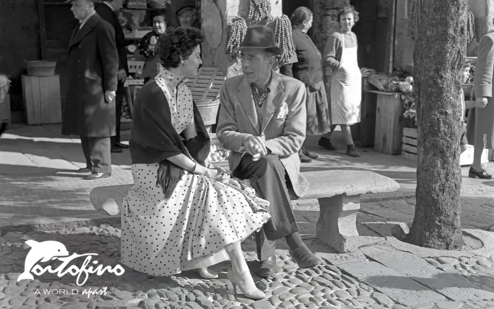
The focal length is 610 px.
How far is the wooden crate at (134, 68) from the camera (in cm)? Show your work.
Edge pixels: (127, 64), (144, 64)
True size ≈ 26.0 cm
Size in the image = 144 - 127 = 17 px
Depth = focal length * true size / size in the image = 610 * 26.0 / 17 = 932.9 cm
